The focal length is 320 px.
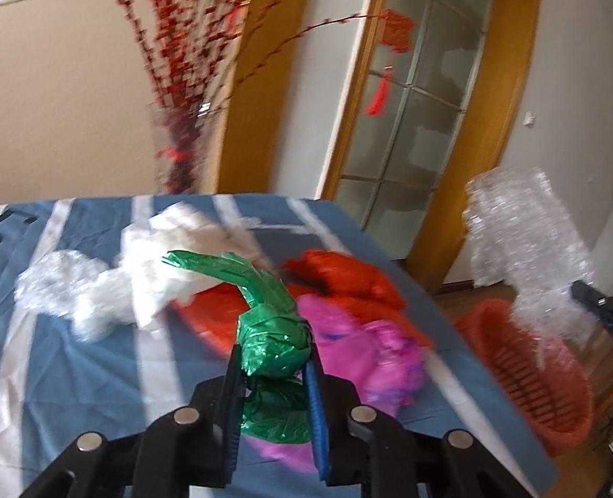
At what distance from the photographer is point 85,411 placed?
0.166m

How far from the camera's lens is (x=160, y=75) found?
0.417 metres

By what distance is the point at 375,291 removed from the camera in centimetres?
33.9

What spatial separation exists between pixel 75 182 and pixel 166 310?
2.294 feet

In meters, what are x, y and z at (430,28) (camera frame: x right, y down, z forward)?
(0.608, -1.047, 1.175)

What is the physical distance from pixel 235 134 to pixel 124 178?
333 mm

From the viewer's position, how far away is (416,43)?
120.0 cm

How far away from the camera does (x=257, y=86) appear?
0.781 m

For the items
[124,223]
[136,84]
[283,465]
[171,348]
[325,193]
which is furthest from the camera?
[325,193]

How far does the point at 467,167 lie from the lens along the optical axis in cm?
155.8

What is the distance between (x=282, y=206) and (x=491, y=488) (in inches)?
20.41

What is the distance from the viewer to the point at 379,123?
138.2 cm

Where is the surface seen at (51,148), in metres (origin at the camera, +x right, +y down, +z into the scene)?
(-0.655, -0.287, 0.619)

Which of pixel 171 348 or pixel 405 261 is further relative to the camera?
pixel 405 261

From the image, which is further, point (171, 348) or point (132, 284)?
point (171, 348)

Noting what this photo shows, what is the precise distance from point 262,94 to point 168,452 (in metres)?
0.882

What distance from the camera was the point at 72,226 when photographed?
347 millimetres

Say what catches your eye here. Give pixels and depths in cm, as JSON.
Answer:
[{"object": "crumpled green plastic bag", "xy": [272, 340], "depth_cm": 10.1}, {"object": "pink bag", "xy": [356, 348], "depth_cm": 23.4}, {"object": "white bag", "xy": [151, 278], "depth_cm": 20.8}]
